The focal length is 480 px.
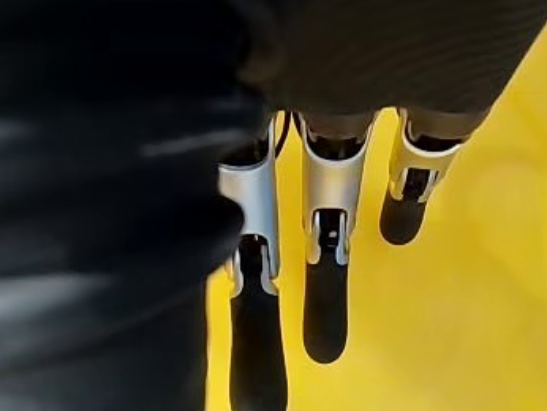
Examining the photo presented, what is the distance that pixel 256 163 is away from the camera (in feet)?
0.402

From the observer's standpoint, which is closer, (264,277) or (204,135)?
(204,135)

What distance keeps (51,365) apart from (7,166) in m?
0.021

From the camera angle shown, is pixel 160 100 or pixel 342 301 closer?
pixel 160 100

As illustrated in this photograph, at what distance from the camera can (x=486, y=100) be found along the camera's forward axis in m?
0.088

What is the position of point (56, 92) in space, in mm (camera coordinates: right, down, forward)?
(-19, -10, 46)

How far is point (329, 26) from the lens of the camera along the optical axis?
6.7 centimetres

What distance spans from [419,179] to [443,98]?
49mm

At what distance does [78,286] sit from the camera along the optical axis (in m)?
0.050

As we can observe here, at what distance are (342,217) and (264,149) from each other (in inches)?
1.36

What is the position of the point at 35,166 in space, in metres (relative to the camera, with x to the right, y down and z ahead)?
(-0.022, -0.003, 0.047)

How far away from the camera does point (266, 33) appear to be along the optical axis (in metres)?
0.062

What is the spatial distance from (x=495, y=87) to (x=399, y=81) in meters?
0.020

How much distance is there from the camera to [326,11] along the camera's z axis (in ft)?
0.212

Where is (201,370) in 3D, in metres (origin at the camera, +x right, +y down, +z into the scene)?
(-0.010, 0.023, 0.063)

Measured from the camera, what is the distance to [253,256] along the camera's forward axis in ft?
0.428

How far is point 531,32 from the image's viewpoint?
73 millimetres

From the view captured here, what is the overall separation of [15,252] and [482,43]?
67 mm

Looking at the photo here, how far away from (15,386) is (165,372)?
1.6 cm

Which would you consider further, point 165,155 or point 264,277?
point 264,277

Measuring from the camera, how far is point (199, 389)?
0.063 m
